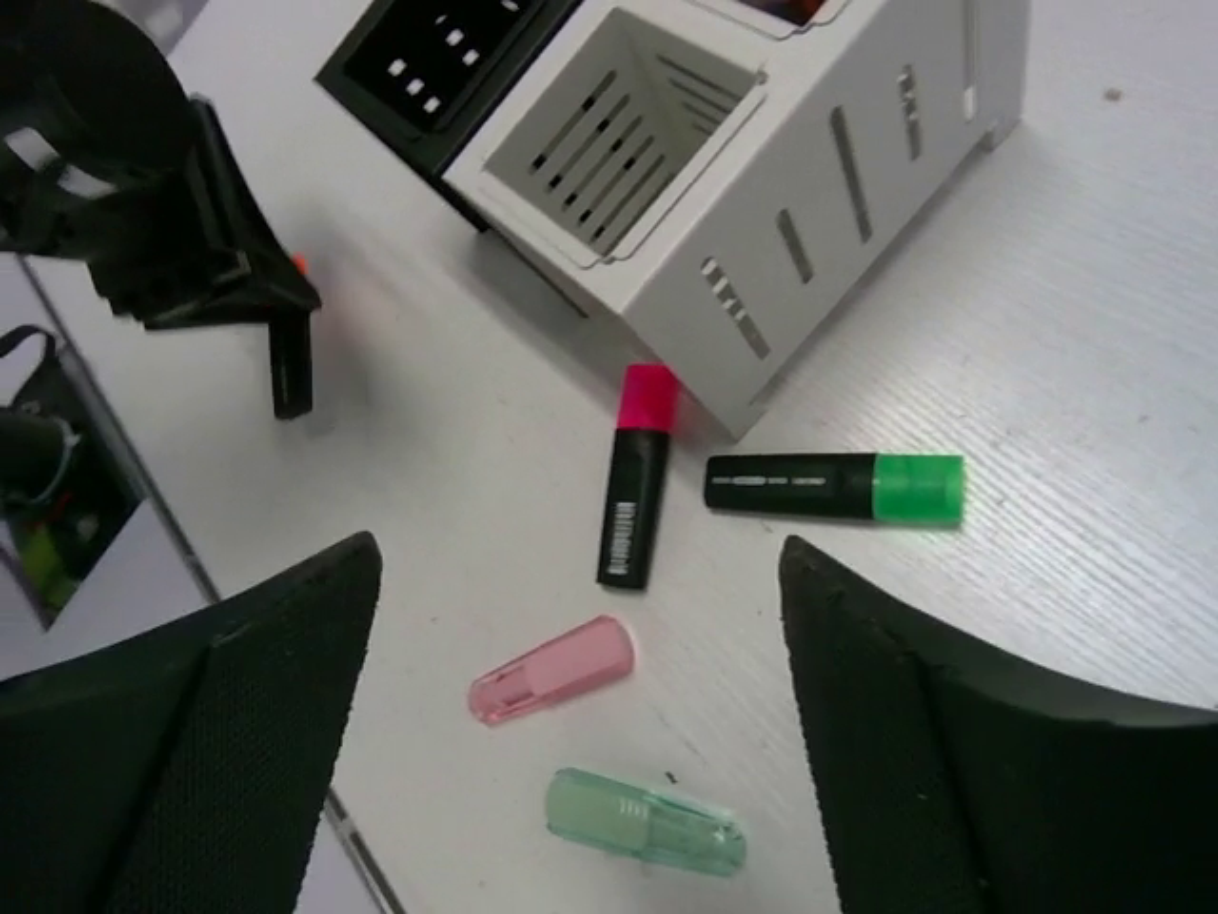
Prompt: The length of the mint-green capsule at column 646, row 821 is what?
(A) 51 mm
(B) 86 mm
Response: (B)

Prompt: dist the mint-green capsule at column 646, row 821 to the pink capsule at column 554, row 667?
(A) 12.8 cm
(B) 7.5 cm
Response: (B)

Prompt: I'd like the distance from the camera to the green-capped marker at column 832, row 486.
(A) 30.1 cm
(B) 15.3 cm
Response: (A)

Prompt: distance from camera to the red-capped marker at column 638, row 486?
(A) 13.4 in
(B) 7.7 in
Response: (A)

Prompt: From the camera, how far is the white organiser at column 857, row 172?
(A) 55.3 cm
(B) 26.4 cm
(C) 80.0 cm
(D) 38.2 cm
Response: (B)

